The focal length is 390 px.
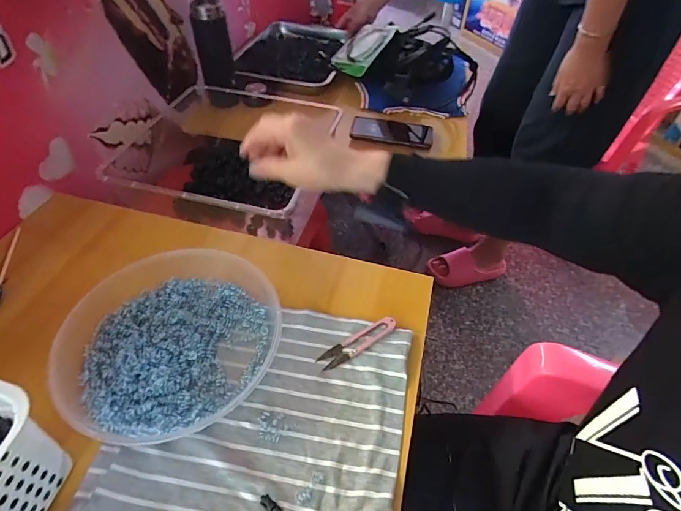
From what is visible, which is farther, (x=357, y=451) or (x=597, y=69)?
(x=597, y=69)

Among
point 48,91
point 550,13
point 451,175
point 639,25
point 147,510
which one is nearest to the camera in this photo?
point 147,510

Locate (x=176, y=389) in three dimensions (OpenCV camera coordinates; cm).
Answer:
(-16.6, 13.5, 39.9)

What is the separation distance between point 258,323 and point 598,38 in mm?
744

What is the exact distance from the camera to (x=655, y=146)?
1.686 m

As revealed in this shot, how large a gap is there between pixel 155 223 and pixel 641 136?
1.283 m

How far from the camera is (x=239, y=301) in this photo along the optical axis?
1.570ft

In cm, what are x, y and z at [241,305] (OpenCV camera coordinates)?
(-11.9, 6.0, 47.5)

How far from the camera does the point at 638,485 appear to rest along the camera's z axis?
23.4 cm

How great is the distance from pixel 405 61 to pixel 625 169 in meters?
0.872

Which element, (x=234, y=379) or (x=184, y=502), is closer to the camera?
(x=184, y=502)

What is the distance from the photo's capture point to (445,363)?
3.441 ft

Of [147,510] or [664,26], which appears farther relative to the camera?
[664,26]

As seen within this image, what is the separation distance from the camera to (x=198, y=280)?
1.629ft

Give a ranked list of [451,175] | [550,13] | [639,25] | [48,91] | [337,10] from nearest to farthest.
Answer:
[451,175] → [48,91] → [639,25] → [550,13] → [337,10]

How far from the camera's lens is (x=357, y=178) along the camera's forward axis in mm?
414

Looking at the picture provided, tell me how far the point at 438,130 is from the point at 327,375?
67.6 centimetres

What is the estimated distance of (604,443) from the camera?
10.65 inches

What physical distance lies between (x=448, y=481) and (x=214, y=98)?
851 millimetres

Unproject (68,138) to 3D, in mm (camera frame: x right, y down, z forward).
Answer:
(-444, -191, 642)

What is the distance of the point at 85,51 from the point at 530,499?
0.851 metres

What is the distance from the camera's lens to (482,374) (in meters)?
1.026

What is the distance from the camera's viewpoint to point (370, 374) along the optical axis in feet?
1.421
